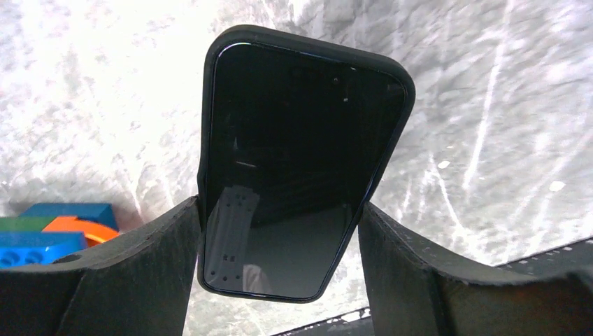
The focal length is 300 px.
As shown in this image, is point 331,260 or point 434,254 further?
point 331,260

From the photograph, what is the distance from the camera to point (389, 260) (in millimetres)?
97

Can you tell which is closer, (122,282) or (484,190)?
(122,282)

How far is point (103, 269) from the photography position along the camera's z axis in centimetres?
6.7

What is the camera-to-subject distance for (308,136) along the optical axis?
0.376 ft

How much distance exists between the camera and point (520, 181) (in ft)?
0.84

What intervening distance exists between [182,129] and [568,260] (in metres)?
0.38

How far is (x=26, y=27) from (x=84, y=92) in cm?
5.0

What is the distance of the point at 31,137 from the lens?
0.23 metres

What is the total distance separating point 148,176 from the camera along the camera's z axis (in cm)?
24.8

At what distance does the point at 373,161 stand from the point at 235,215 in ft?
0.21

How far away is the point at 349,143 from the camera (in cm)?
11.7

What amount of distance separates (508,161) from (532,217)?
0.07 metres

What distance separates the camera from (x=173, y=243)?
0.10 metres

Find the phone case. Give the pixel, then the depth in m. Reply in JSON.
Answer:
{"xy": [308, 42], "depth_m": 0.099}

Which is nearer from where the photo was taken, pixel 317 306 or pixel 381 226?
pixel 381 226

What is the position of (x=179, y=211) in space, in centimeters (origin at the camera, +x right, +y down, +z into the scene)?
(-4.6, 1.6, 12.0)

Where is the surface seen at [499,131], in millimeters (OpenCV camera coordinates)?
(161, -31, 237)
